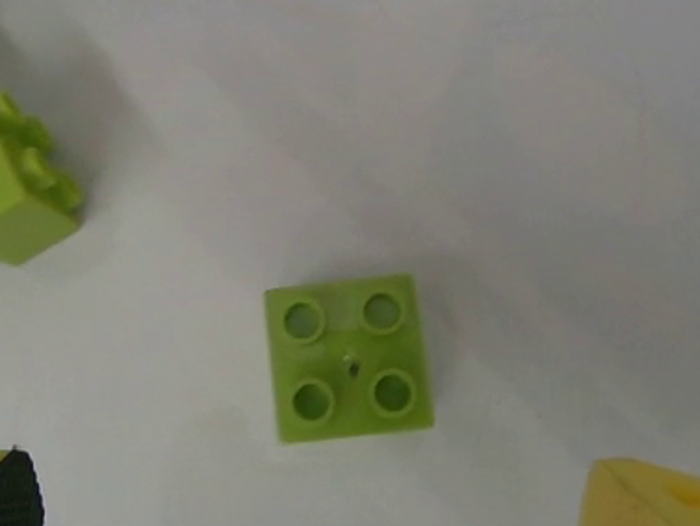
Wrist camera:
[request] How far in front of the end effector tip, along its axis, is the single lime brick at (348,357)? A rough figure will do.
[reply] about 2 in
